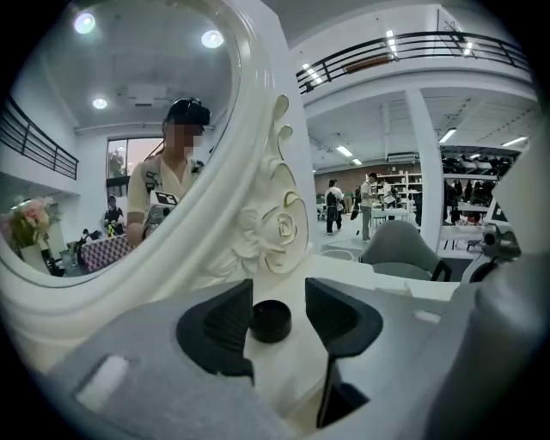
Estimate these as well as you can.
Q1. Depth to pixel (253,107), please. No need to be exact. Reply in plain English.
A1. 14 centimetres, roughly.

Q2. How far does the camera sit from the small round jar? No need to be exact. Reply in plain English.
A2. The camera is 12 centimetres from the small round jar.

